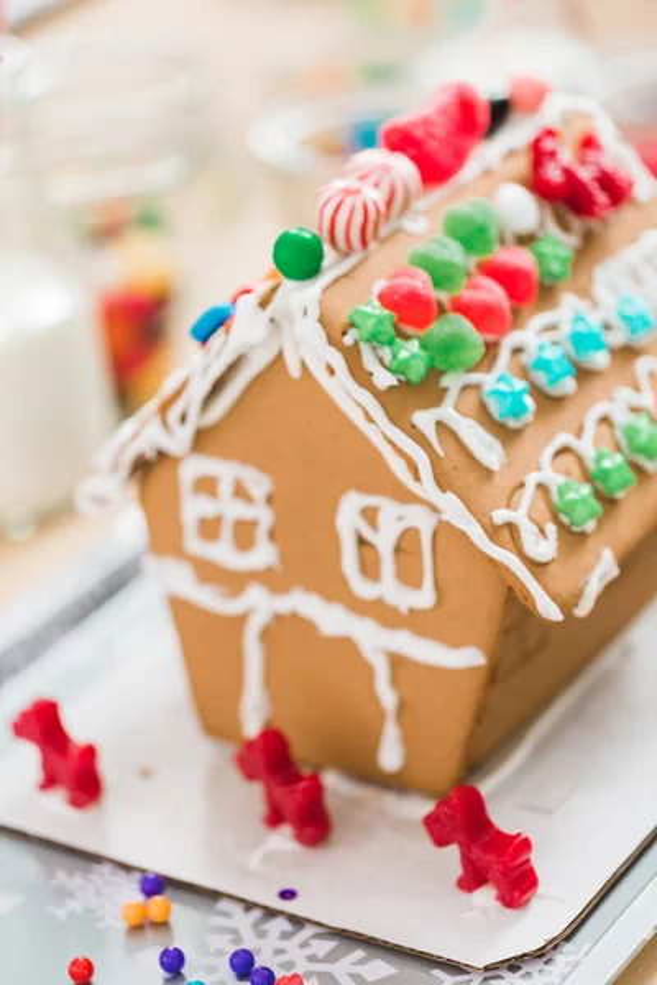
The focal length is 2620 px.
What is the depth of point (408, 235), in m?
0.708
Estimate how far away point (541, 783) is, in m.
0.731
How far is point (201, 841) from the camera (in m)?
0.727
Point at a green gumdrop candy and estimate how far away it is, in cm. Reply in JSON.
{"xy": [452, 343], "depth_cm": 67.8}
